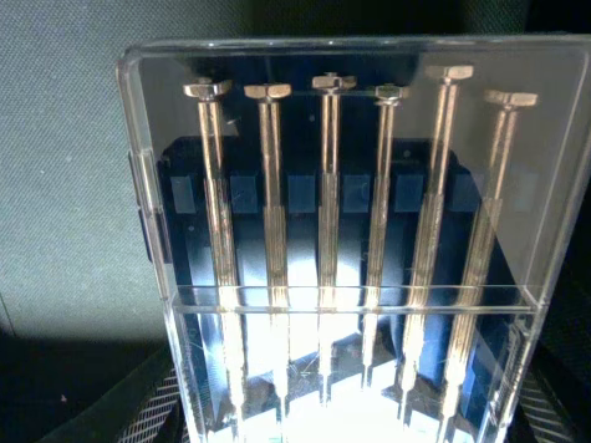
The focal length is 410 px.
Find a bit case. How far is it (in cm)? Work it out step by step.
Position in the image: (362, 167)
Edges: (147, 246), (567, 240)
Apparent size = sqrt((567 - 147)^2 + (246 - 240)^2) = 420 px
Real size ≈ 7.2 cm
Depth = focal length * real size / apparent size = 410 * 7.2 / 420 = 7.0 cm
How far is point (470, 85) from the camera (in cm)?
6.0
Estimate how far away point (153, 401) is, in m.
0.07
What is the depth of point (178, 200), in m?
0.07
